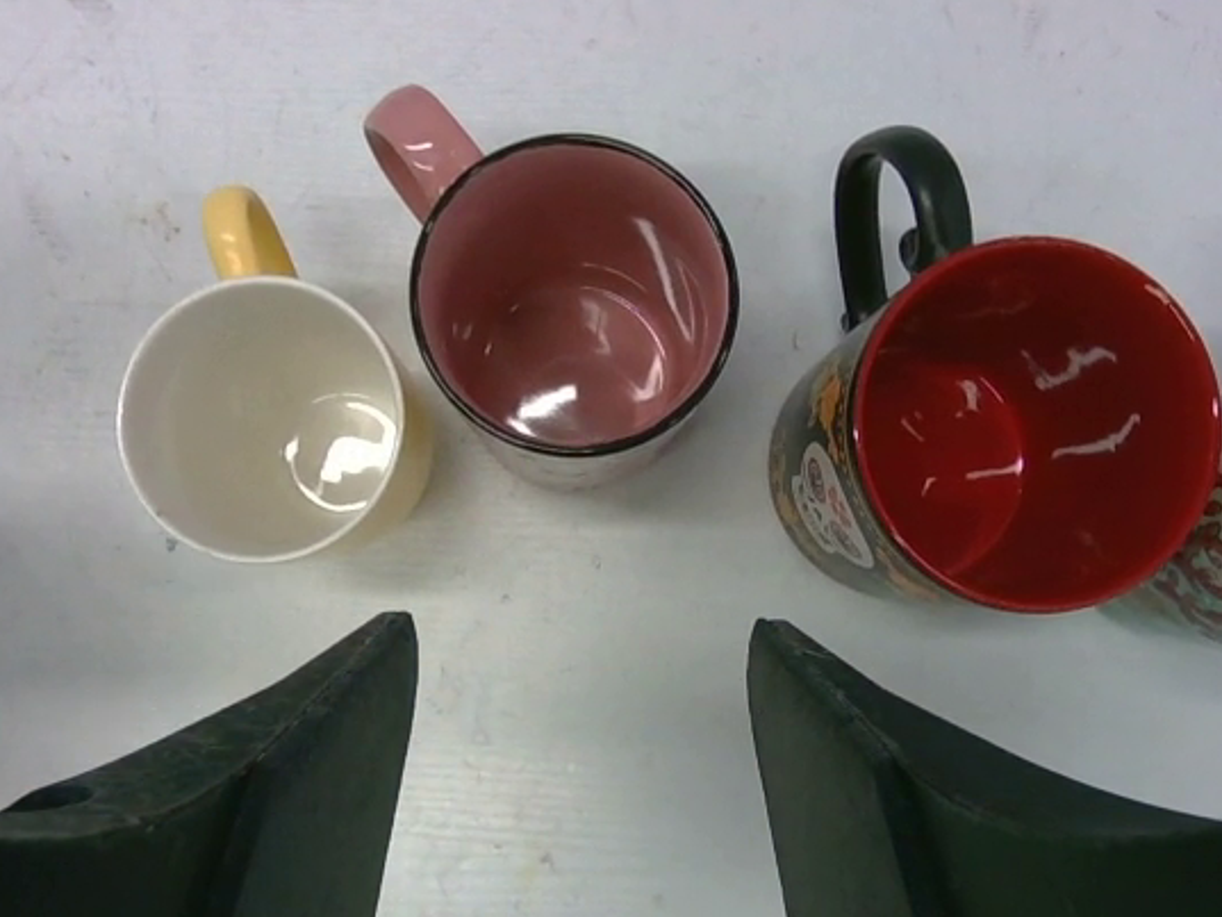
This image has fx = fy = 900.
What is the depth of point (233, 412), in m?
0.290
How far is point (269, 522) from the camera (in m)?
0.296
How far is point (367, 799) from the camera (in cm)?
11.8
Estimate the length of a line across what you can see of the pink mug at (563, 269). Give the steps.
Physical size ~ 8.3 cm
Edges: (411, 307), (722, 230)
Apparent size = sqrt((722 - 411)**2 + (307 - 230)**2) = 320 px
